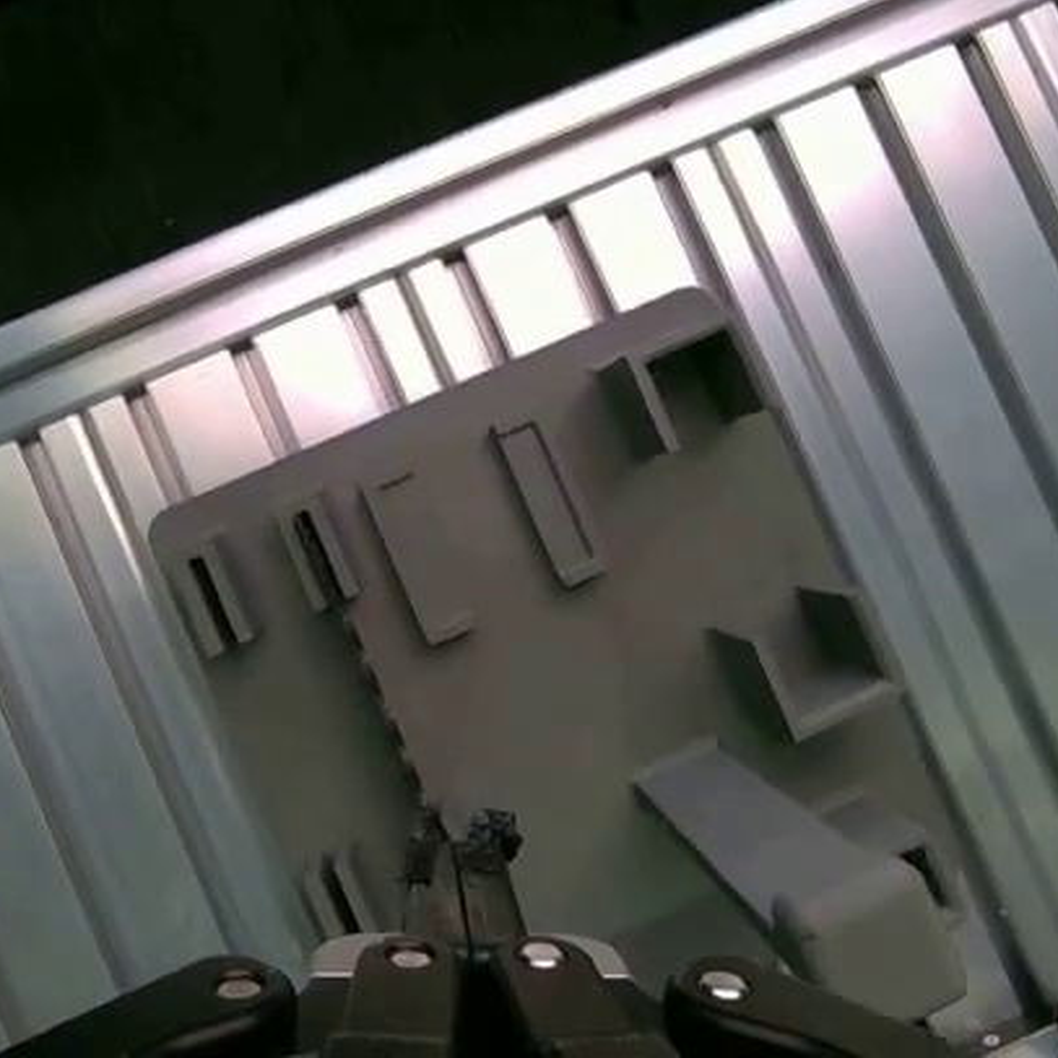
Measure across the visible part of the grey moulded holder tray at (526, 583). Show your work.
True size ≈ 20.9 cm
Opposite edges: (261, 806), (835, 561)
Size in pixels = √((835 - 261)² + (806 - 561)²) = 624 px
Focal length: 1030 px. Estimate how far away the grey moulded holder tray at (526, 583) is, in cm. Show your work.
Distance from the camera = focal length × true size / size in pixels = 1030 × 20.9 / 624 = 34.5 cm
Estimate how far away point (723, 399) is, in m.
0.341
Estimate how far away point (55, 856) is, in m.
0.345
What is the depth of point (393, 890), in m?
0.336
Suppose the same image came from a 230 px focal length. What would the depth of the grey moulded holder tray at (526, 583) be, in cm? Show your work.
Distance from the camera = focal length × true size / size in pixels = 230 × 20.9 / 624 = 7.7 cm
